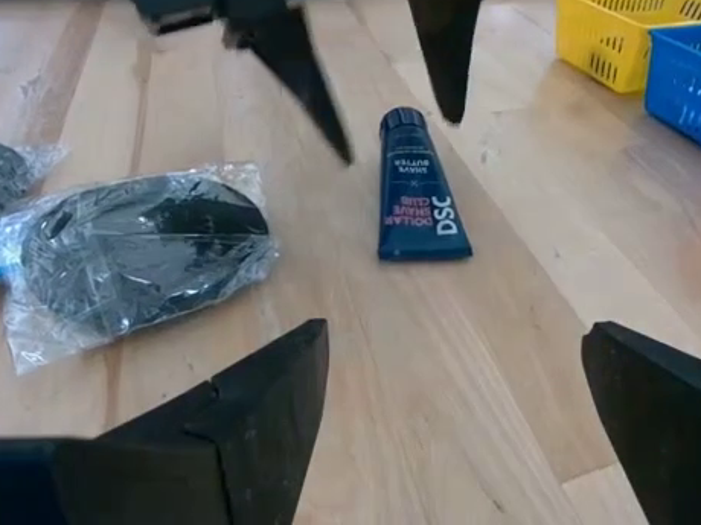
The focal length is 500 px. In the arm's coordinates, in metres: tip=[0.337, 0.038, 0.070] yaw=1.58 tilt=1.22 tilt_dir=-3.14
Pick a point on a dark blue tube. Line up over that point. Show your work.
Dark blue tube: pixel (422, 230)
Spot straight below the gripper: (435, 493)
Error right in the image ≈ -0.001 m
Error up in the image ≈ 0.118 m
Image right, in the arm's axes = (cos(yaw), sin(yaw)) = (cos(1.58), sin(1.58)) = (-0.009, 1.000)
Image up, in the arm's axes = (-sin(yaw), cos(yaw)) = (-1.000, -0.009)
Move = error right * image right + error up * image up = -0.001 * (-0.009, 1.000) + 0.118 * (-1.000, -0.009) = (-0.118, -0.002) m
New position = tip + move = (0.337, 0.038) + (-0.118, -0.002) = (0.219, 0.036) m
Distance to move = sqrt((-0.118)^2 + (-0.002)^2) = 0.118 m
Lined up before the move (within 0.02 m)? 0.118 >= 0.02, so no
